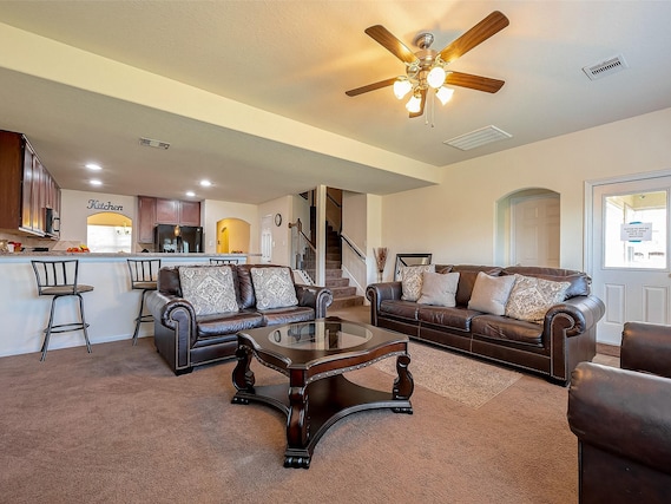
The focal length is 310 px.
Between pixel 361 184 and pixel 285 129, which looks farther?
pixel 361 184

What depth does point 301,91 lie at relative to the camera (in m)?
3.00

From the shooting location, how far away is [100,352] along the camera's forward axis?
11.6 ft

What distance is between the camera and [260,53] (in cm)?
247

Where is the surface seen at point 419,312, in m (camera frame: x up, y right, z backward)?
(-0.71, 1.00, -3.69)

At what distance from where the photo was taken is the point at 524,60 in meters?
2.44

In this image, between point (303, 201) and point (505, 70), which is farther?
point (303, 201)

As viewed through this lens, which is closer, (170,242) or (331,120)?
(331,120)

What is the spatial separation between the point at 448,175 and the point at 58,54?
4.94 m

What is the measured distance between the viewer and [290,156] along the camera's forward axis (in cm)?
415

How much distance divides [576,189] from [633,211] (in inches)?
25.0

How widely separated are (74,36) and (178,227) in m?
5.88

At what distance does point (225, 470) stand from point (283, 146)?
3.17 meters

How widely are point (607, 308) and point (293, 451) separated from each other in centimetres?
408

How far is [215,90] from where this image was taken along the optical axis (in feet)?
9.97

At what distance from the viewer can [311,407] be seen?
81.0 inches

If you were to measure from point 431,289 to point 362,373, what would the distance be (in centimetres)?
161

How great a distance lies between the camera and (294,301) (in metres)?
3.81

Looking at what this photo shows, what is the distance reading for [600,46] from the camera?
7.40 feet

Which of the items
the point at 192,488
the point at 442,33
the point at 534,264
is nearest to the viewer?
the point at 192,488

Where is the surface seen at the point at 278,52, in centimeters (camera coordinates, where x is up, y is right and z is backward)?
(153, -43, -244)

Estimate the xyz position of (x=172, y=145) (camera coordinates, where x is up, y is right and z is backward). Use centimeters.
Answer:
(128, -195, -389)

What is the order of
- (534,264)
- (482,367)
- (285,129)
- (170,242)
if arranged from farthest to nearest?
(170,242)
(534,264)
(285,129)
(482,367)
